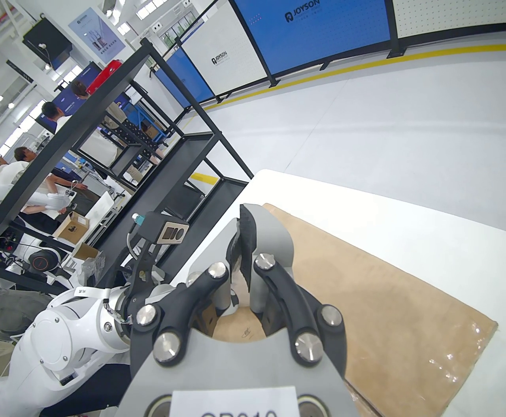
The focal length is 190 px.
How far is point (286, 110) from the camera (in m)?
1.824
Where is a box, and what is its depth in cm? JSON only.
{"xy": [74, 226], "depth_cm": 116.6}
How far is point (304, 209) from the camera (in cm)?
50.2
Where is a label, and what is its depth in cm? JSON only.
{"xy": [259, 401], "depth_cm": 4.6}
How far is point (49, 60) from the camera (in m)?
2.032
